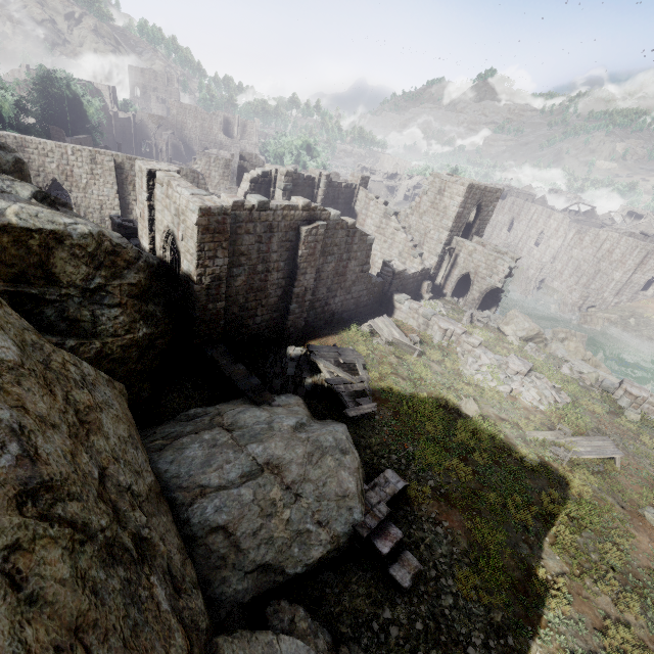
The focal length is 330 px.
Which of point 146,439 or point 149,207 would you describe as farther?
point 149,207

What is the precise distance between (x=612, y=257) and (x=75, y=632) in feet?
185

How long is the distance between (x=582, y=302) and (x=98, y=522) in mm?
52393

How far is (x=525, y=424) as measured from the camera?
50.9 ft

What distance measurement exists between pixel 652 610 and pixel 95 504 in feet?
47.4

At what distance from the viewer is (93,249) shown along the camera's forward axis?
31.3ft

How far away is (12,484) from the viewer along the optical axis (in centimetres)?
409

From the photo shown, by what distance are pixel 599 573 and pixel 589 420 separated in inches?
335

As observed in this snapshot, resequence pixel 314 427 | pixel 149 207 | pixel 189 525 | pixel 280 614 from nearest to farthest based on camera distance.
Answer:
pixel 280 614 → pixel 189 525 → pixel 314 427 → pixel 149 207

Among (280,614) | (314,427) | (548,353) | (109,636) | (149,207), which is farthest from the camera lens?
(548,353)

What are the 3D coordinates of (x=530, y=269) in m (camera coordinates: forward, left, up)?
(50.59, -31.54, 8.93)

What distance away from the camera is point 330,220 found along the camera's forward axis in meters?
16.3

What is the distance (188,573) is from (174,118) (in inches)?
3639

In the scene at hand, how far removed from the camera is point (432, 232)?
1206 inches

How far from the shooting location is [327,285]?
62.0 ft

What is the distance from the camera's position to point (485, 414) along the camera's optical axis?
15.9 m

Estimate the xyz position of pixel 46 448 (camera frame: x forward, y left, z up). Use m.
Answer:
(4.89, 4.19, -1.81)

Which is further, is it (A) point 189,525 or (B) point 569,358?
(B) point 569,358

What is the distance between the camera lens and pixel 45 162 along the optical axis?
2669 centimetres

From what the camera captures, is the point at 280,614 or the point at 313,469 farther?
the point at 313,469

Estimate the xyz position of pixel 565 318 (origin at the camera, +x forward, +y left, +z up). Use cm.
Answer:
(4112, -3001, 109)

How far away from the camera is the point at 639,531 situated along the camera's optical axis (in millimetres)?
11445

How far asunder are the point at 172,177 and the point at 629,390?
26.6m
